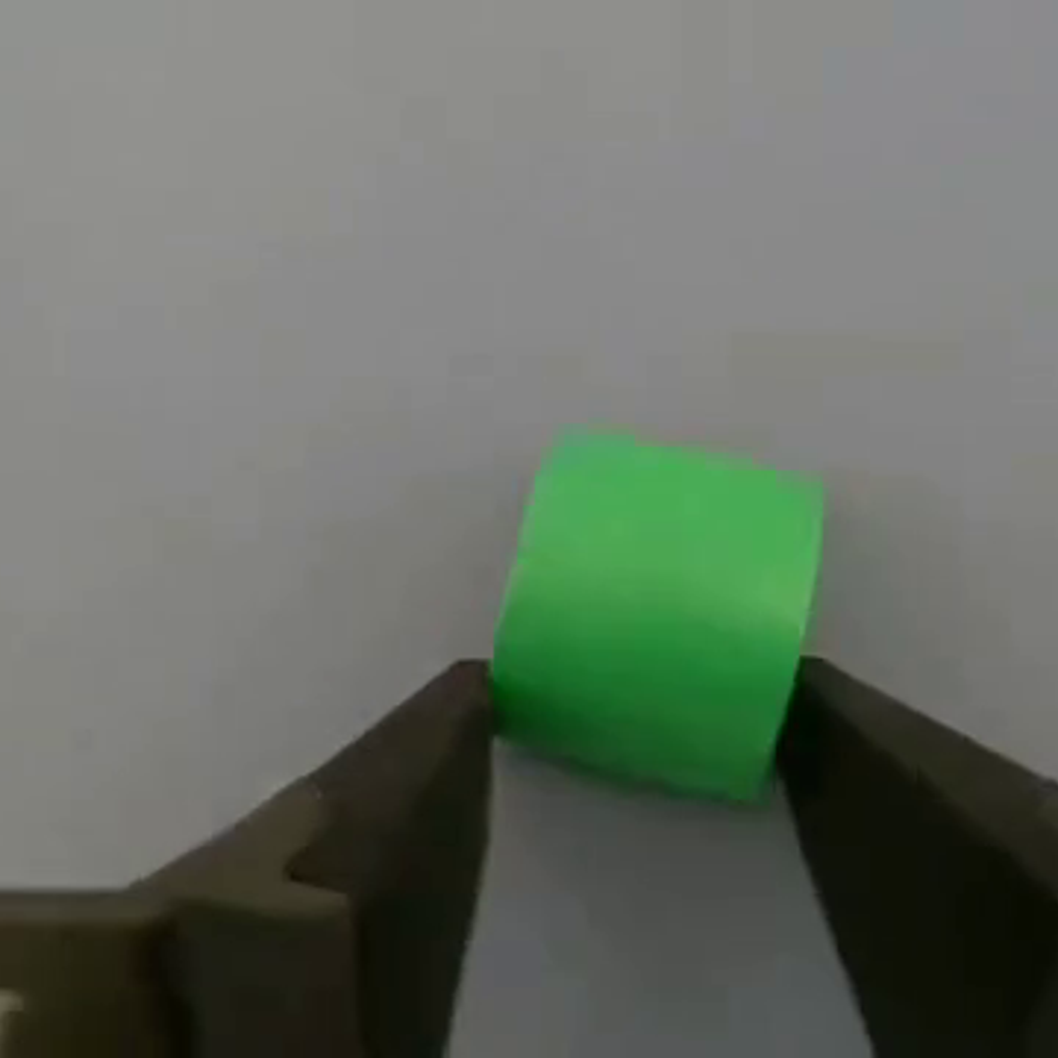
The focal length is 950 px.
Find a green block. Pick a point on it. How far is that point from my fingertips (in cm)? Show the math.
Where the fingertips would meet: pixel (636, 693), depth: about 10.9 cm
Green block: pixel (656, 615), depth: about 9.2 cm
Ahead = object depth - fingertip depth = 9.2 - 10.9 = -1.7 cm
Right of the fingertips: about 0.0 cm
Down from the fingertips: about -1.0 cm
Total distance = sqrt(ahead^2 + right^2 + down^2) = sqrt((-1.7)^2 + 0.0^2 + (-1.0)^2) = 2.0 cm
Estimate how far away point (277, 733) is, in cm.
11.5
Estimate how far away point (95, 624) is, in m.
0.121
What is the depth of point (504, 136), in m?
0.126
